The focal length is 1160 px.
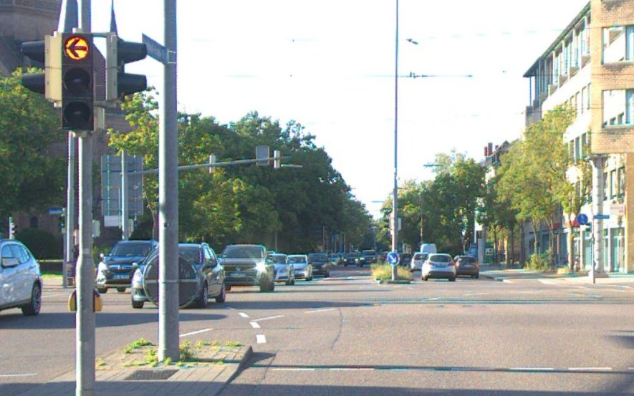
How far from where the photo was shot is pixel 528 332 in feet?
59.1

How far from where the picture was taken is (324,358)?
580 inches

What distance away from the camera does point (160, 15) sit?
14325mm

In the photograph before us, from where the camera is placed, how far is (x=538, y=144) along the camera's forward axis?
76.8m

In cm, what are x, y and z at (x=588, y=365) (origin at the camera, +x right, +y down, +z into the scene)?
(321, 190, 1345)

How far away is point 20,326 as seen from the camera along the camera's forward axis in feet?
71.3

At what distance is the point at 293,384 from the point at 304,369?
151 cm

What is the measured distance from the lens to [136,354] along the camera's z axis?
1485cm

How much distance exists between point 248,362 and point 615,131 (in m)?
55.0

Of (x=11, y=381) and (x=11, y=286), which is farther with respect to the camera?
(x=11, y=286)

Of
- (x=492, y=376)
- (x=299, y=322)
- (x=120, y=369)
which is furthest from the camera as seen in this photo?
(x=299, y=322)

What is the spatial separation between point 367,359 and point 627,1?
182 feet

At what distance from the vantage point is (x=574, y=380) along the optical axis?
474 inches

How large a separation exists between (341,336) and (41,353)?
4.39m

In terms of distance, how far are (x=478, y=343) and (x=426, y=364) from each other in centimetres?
272

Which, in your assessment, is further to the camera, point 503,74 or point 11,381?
point 503,74

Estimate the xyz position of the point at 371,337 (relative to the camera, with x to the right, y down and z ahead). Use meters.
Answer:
(0.84, 2.04, 17.71)

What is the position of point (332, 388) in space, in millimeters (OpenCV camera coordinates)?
(160, 1848, 11749)

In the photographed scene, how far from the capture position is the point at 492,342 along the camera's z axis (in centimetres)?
1654

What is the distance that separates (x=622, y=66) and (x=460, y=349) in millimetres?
53271

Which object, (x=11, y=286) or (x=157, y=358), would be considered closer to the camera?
(x=157, y=358)

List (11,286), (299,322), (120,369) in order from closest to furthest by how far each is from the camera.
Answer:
(120,369) → (299,322) → (11,286)

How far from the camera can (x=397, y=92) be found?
56.1 metres
